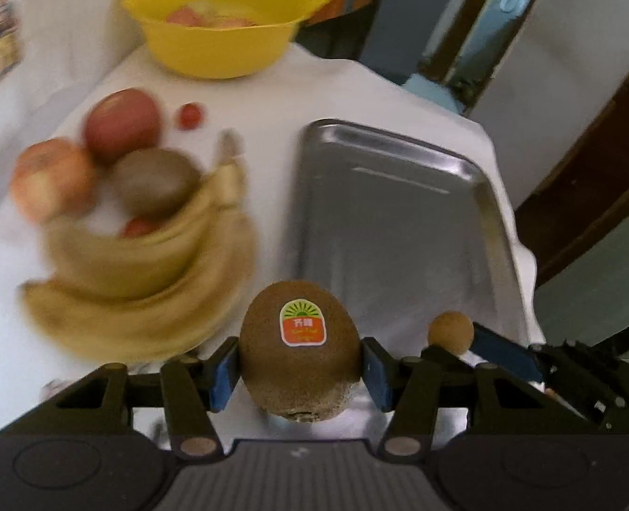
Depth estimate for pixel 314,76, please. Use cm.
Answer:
I'd say 38.9 centimetres.
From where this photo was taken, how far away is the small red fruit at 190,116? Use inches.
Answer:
About 10.8 inches from the camera.
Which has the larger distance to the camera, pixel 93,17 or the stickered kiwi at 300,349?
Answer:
I'd go with pixel 93,17.
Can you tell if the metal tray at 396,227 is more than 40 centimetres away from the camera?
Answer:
No.
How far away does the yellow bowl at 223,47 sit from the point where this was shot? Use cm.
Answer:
I'd estimate 27.0 centimetres.
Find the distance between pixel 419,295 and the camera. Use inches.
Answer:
Looks like 10.0 inches.
